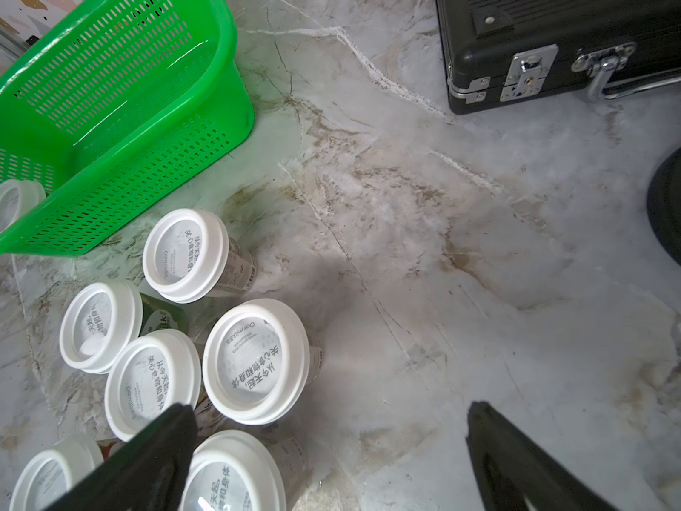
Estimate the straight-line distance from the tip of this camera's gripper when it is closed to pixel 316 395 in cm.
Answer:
15.2

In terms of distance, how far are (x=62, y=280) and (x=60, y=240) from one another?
0.084 meters

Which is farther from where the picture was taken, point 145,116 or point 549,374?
point 145,116

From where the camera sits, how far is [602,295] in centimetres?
20.0

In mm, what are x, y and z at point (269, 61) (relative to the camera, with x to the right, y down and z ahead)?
(-92, -232, 362)

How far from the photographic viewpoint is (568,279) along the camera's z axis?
20.8 cm

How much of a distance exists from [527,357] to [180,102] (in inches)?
12.73

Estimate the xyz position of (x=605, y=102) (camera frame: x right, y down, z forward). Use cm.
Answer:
(20.9, -11.2, 23.3)

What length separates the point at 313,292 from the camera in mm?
260

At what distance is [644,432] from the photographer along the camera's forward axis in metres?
0.177

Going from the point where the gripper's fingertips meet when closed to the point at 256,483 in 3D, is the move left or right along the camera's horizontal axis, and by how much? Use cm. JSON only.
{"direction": "left", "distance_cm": 4.3}

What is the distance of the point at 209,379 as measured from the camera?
7.03 inches

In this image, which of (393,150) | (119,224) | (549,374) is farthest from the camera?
(119,224)

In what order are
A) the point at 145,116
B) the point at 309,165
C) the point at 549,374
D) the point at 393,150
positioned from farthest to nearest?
the point at 145,116 > the point at 309,165 > the point at 393,150 > the point at 549,374

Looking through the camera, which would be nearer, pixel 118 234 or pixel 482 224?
pixel 482 224

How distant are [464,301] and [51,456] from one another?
0.318m

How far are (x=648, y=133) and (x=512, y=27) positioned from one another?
12.6cm

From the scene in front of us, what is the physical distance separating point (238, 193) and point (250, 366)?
195 millimetres

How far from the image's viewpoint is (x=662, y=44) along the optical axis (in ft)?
0.661

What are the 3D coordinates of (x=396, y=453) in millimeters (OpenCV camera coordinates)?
(39, 133, 209)

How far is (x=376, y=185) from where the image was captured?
271 mm

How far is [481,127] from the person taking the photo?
257 mm

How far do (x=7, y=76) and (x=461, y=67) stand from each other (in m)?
0.540

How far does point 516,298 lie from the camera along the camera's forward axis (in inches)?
8.41

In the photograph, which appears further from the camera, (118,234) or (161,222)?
(118,234)

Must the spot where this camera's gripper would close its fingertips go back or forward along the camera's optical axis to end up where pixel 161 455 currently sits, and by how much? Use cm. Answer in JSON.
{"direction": "back", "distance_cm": 1.9}

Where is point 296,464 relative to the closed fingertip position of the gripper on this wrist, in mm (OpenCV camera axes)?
(-29, 90, 111)
